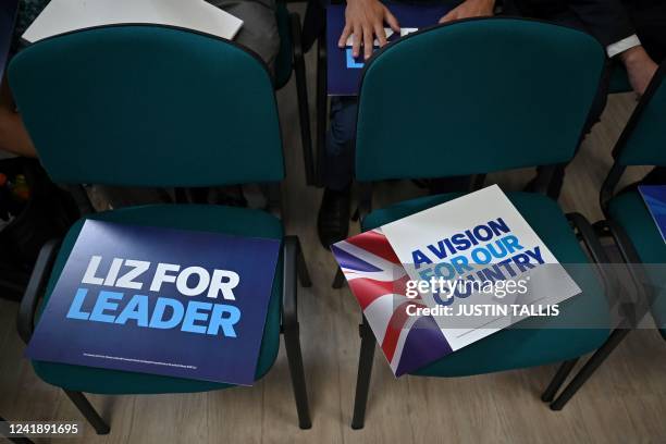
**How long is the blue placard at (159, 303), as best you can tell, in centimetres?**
My estimate is 39.0cm.

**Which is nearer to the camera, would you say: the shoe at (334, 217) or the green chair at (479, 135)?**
The closer one is the green chair.

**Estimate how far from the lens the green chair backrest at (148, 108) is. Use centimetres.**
The depth is 101.5cm.

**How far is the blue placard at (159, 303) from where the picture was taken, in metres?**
The camera is 1.010m from the blue placard at (159, 303).

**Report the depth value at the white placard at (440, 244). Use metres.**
It's 1.060m away.

